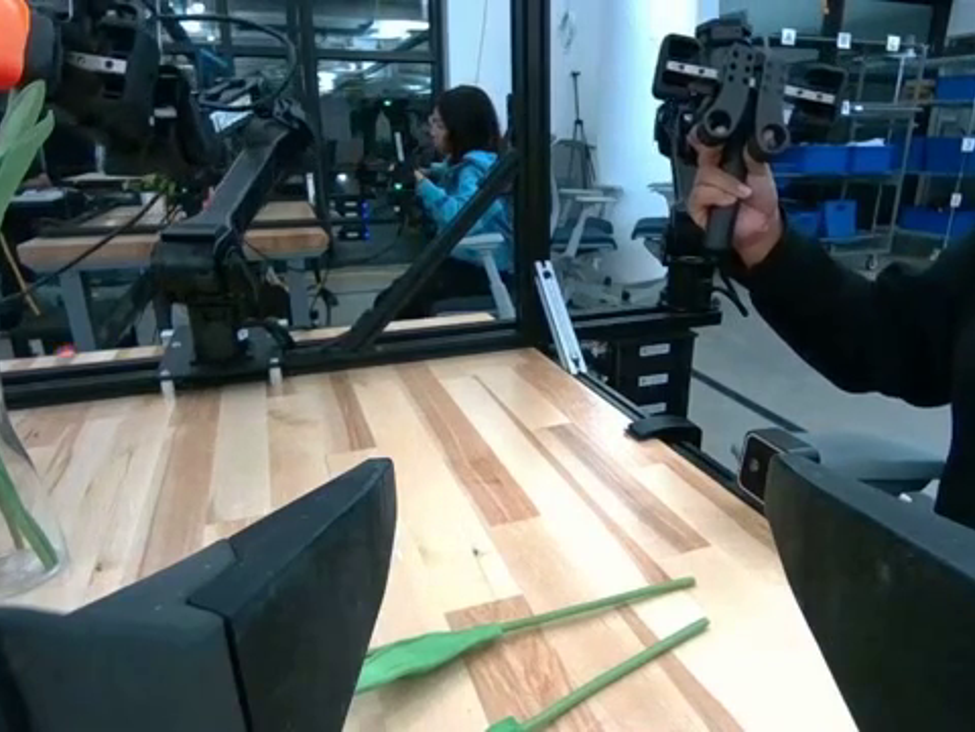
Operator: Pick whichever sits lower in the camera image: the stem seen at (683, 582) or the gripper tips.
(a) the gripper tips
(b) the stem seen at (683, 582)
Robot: (b) the stem seen at (683, 582)
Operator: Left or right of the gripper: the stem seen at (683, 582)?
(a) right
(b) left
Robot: (a) right
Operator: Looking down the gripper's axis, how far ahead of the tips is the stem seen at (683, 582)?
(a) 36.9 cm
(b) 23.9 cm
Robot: (b) 23.9 cm
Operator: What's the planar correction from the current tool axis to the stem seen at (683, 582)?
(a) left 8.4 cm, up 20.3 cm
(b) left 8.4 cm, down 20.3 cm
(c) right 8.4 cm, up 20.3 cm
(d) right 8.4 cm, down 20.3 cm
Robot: (d) right 8.4 cm, down 20.3 cm
